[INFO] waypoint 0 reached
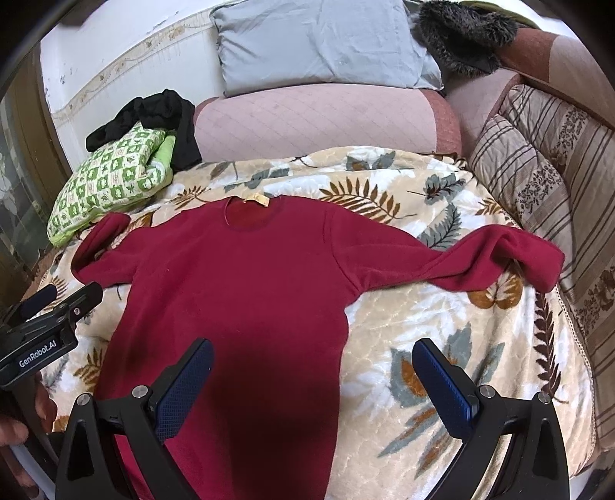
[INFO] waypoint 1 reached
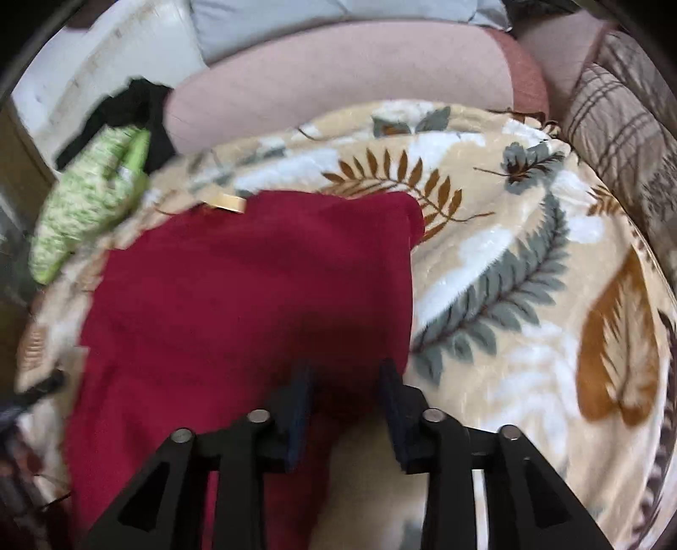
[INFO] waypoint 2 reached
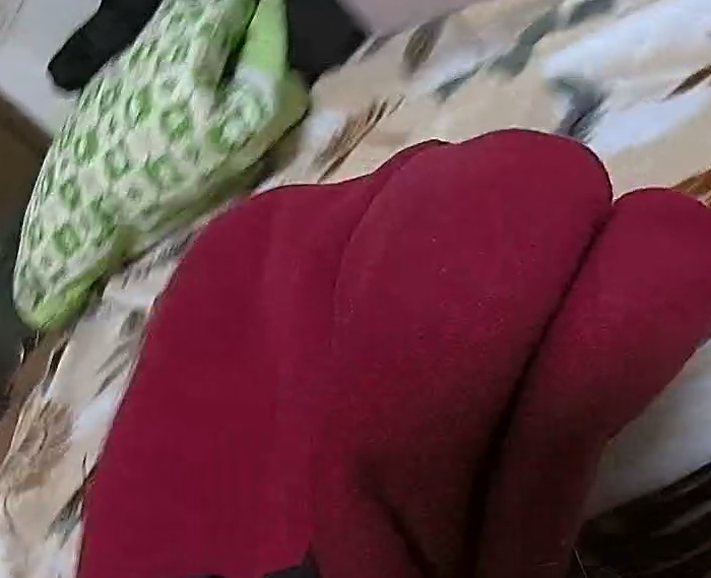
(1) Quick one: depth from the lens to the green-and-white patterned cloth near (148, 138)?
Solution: About 0.588 meters from the camera.
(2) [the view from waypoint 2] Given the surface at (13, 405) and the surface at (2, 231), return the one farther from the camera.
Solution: The surface at (2, 231) is further away.
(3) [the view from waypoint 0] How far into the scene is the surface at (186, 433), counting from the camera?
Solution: Depth: 0.178 meters.
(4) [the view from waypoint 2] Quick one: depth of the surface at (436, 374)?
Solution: 0.090 meters or so.
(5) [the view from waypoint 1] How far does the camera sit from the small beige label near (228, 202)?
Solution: It's 0.271 meters away.
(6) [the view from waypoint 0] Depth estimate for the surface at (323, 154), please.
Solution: It's about 0.487 meters away.
